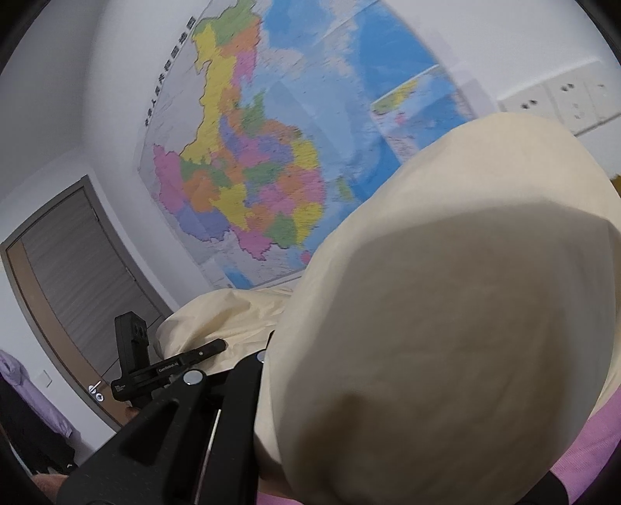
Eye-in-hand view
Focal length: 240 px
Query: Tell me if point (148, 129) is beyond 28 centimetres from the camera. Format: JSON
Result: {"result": true}
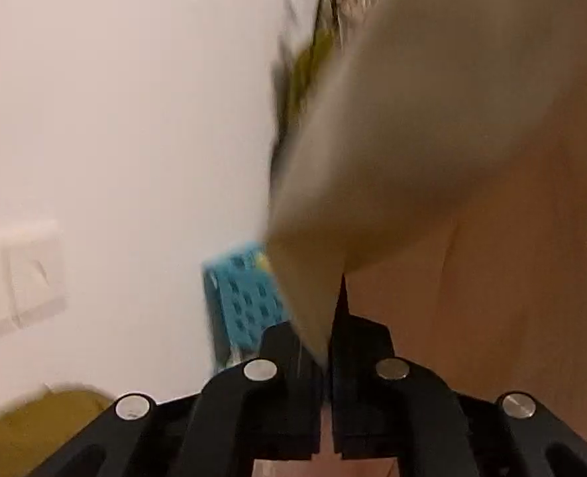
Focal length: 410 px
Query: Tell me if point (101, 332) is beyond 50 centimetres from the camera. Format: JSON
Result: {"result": false}
